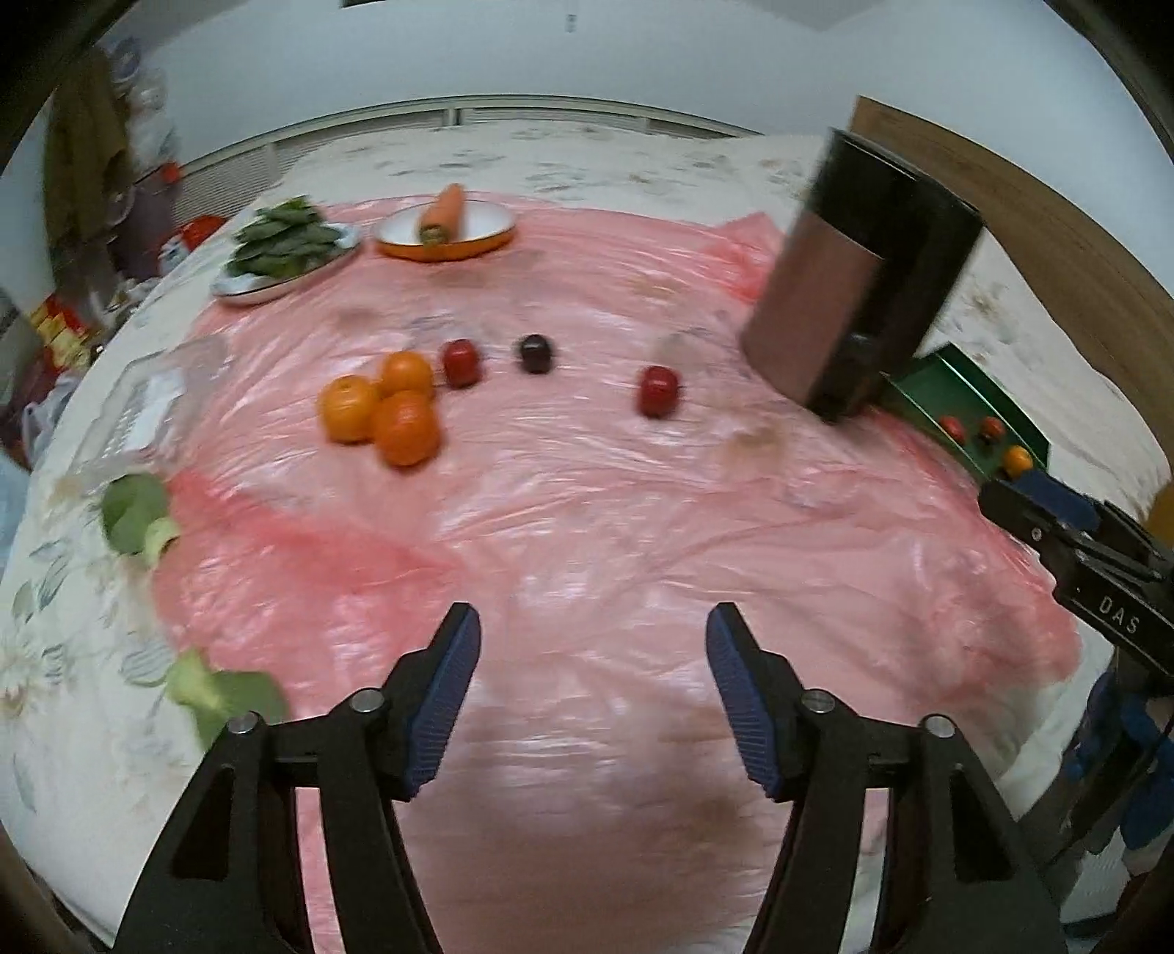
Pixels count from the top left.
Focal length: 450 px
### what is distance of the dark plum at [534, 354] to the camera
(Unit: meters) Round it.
around 0.30 m

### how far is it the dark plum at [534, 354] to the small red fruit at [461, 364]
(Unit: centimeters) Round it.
around 5 cm

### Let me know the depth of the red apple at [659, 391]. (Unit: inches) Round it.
around 11 in

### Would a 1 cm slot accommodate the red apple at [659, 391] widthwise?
no

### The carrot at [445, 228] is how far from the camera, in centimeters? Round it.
around 39 cm

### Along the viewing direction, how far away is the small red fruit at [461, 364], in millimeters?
around 287 mm

